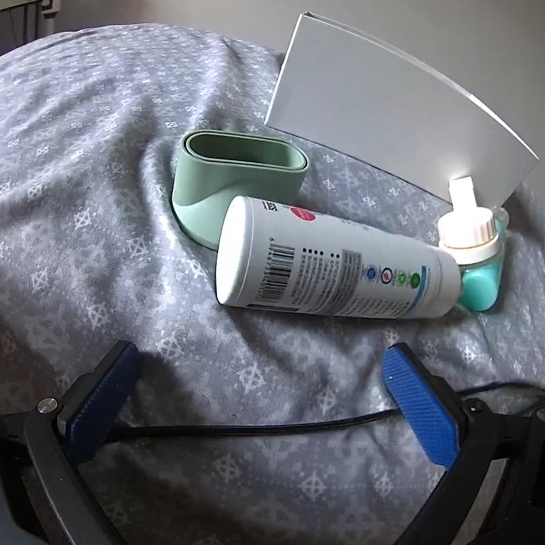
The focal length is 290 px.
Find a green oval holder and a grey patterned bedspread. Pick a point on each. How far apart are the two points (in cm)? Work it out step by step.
Green oval holder: pixel (221, 165), depth ≈ 11.8 cm
Grey patterned bedspread: pixel (60, 251), depth ≈ 11.0 cm
Offset in the image plane ≈ 8.1 cm
Depth offset = 11.8 - 11.0 = 0.8 cm
Total distance = √(offset in the image plane² + depth offset²) = √(8.1² + 0.8²) = 8.1 cm
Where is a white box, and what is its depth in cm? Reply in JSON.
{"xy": [348, 92], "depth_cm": 19.6}
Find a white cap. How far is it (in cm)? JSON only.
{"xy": [469, 238], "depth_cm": 16.0}
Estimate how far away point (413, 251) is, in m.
0.123
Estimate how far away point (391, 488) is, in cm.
8.7
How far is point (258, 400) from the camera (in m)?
0.102
